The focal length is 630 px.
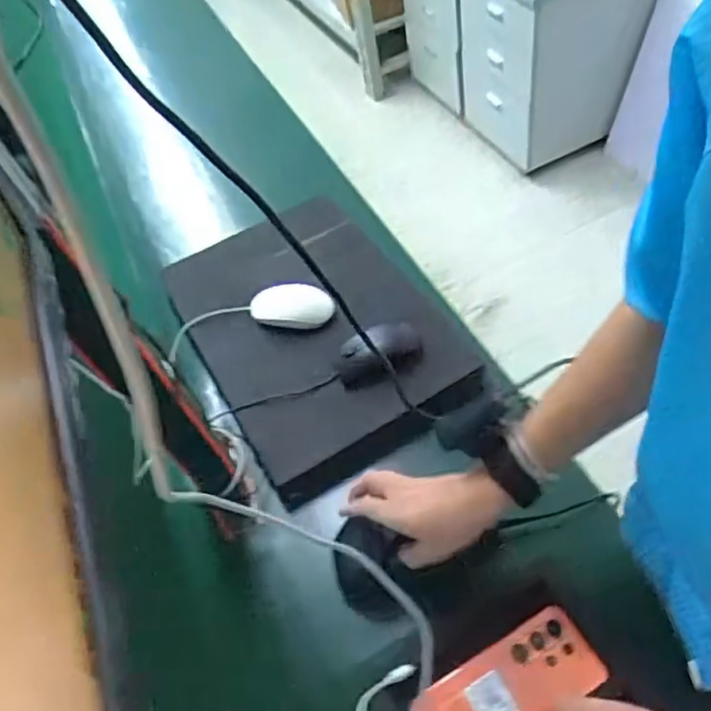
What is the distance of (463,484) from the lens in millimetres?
556

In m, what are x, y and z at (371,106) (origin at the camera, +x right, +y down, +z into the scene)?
(0.059, -0.912, 2.315)

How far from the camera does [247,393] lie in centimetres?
77.7

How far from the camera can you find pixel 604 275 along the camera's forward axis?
171.2 centimetres

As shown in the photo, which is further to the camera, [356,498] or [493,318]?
[493,318]

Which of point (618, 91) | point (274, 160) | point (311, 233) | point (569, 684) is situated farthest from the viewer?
point (618, 91)

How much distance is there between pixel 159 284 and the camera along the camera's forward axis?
0.922m

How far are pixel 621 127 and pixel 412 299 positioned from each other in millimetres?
1464

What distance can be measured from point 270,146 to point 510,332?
32.73 inches

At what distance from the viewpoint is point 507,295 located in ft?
5.563

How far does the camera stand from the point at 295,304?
0.831 meters

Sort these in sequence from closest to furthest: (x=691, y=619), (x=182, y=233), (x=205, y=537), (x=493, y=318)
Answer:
(x=691, y=619) → (x=205, y=537) → (x=182, y=233) → (x=493, y=318)

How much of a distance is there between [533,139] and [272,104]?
1.125 metres

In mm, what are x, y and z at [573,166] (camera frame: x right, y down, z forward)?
(739, -640, 2119)

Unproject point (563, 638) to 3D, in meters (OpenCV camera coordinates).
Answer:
(0.194, 0.263, 0.583)

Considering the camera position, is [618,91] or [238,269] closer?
[238,269]

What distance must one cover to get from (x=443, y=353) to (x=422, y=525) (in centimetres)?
28.2

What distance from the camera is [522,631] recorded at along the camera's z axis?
595 millimetres

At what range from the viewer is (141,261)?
1067 millimetres

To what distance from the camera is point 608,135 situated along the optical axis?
6.783 ft

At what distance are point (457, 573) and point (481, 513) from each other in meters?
0.163

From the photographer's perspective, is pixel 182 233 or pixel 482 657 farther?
pixel 182 233

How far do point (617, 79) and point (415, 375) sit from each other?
1706 millimetres
